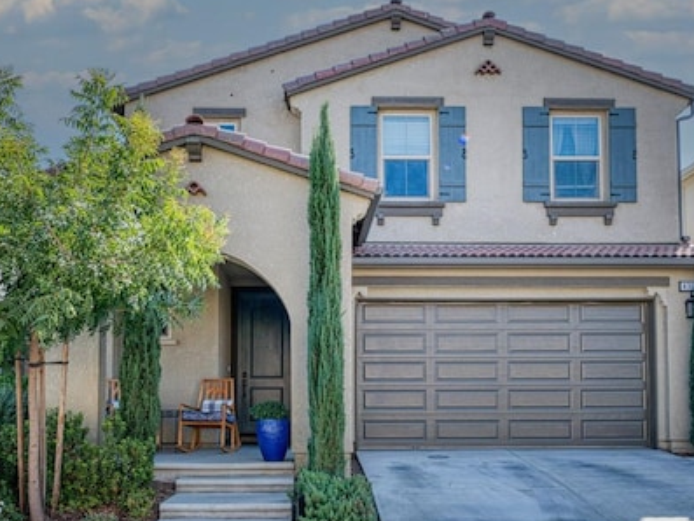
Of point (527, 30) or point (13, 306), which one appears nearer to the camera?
point (13, 306)

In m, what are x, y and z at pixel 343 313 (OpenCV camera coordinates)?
(-0.04, 0.61, 10.99)

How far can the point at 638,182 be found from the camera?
15.0 metres

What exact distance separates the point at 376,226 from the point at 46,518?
714 centimetres

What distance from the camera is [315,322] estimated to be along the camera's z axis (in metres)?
10.4

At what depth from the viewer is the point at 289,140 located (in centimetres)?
1588

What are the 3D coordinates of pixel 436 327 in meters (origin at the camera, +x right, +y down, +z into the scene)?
(1.33, 1.00, 14.22)

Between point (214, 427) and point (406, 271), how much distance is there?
11.8 ft

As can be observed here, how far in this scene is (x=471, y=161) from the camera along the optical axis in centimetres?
1507

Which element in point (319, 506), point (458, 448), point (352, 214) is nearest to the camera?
point (319, 506)

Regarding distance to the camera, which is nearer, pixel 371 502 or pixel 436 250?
pixel 371 502

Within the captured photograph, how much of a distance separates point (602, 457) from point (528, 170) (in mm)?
4658

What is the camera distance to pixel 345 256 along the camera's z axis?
1124cm

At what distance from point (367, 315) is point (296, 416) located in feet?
11.2

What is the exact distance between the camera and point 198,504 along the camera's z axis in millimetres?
9855

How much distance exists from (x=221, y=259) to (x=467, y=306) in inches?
209

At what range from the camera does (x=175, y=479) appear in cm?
1077

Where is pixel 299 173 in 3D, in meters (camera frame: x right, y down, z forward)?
(-0.55, -1.01, 11.25)

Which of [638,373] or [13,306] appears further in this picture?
[638,373]

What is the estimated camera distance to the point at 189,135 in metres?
11.2

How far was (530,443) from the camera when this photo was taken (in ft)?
46.1

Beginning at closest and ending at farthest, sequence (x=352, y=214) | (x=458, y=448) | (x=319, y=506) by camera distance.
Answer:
1. (x=319, y=506)
2. (x=352, y=214)
3. (x=458, y=448)

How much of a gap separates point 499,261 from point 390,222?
196 centimetres
